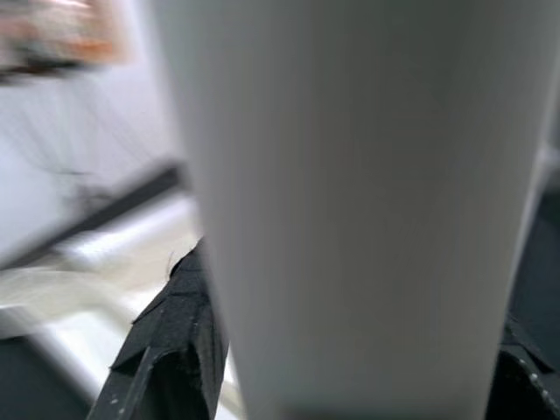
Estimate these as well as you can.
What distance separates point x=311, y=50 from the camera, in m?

Close to 0.038m.

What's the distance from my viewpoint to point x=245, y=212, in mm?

51mm or so.

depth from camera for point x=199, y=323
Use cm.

Point x=199, y=323 sits about 6.4cm away.

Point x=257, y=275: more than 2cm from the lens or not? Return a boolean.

true

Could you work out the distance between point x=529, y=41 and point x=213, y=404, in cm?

About 7.5cm apart.

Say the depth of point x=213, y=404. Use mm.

Roughly 68mm from the viewpoint.

